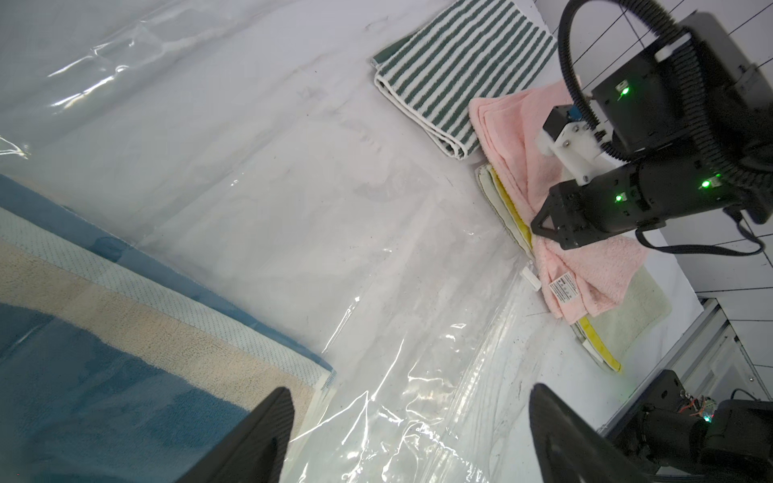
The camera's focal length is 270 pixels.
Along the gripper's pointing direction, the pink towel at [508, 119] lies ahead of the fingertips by 36 centimetres.
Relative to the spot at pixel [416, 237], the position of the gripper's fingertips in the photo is lower.
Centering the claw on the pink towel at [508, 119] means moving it 16 centimetres to the right and 6 centimetres up.
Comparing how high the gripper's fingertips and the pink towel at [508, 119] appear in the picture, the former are lower.
